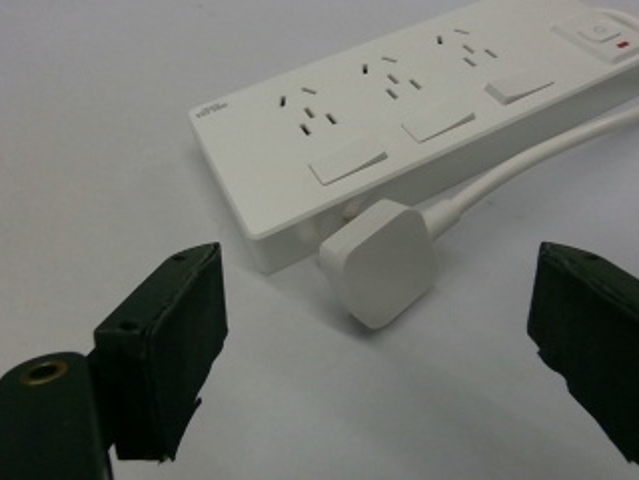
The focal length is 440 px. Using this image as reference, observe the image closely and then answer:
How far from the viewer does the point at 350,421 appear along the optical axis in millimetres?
142

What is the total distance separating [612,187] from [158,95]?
0.244m

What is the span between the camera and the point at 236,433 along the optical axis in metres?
0.144

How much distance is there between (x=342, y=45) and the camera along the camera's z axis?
27.0cm

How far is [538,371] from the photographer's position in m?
0.144

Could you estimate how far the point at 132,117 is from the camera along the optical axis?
24.9 cm

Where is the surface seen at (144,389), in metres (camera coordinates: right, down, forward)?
(-0.027, 0.023, 0.069)

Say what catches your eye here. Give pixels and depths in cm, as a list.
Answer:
- strip (416,111): 19.0 cm
- white plug (378,263): 14.3 cm

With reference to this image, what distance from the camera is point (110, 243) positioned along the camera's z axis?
0.197m

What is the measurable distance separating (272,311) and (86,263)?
0.088m

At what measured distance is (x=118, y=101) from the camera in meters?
0.259

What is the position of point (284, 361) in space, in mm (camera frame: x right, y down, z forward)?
(-12, 43, 157)

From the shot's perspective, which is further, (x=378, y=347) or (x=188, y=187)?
(x=188, y=187)

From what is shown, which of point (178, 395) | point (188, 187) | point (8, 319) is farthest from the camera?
point (188, 187)

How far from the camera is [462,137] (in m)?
0.178

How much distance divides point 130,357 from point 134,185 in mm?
168

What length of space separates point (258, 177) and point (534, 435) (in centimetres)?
13.4

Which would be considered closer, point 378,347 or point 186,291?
point 186,291
